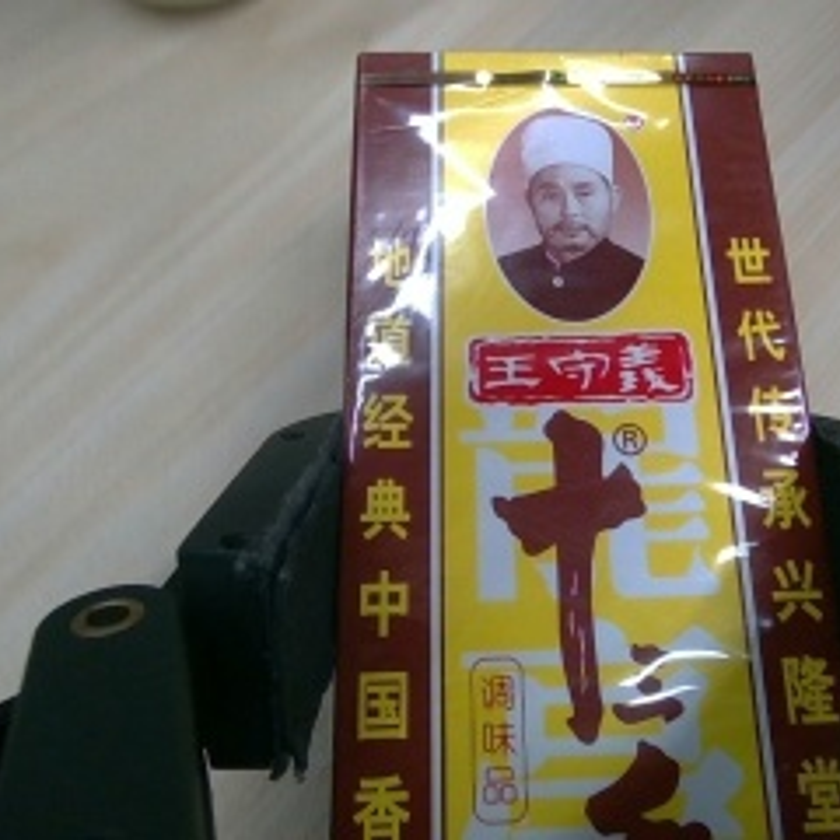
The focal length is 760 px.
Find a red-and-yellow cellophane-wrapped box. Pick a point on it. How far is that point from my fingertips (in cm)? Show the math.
Where the fingertips would meet: pixel (575, 470), depth ≈ 11.4 cm
Red-and-yellow cellophane-wrapped box: pixel (589, 673), depth ≈ 7.4 cm
Forward = object depth - fingertip depth = 7.4 - 11.4 = -4.0 cm
Right of the fingertips ≈ -0.2 cm
Down from the fingertips ≈ 1.7 cm
Total distance = √(forward² + right² + down²) = √((-4.0)² + (-0.2)² + 1.7²) = 4.4 cm
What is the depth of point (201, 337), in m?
0.139
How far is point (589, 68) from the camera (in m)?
0.097
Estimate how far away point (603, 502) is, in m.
0.080
